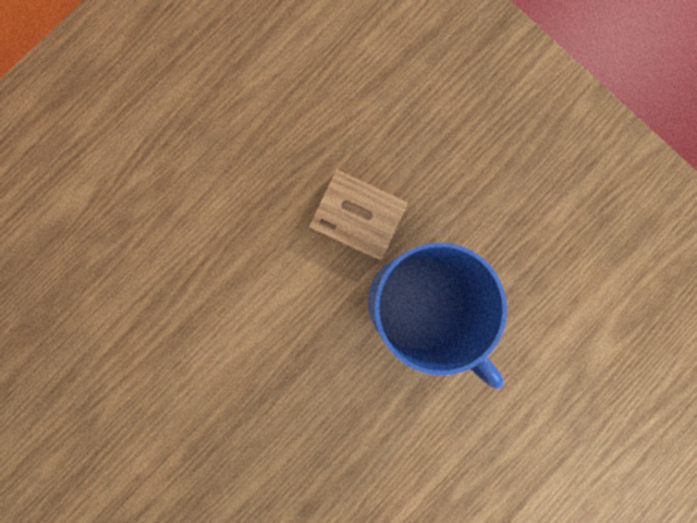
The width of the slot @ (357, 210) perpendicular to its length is 0.9 cm.
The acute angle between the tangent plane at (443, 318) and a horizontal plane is 0°.
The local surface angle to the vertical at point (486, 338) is 0°.
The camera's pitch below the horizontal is 87°.
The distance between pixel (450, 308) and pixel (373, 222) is 10.6 cm.
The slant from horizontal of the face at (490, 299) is 90°.
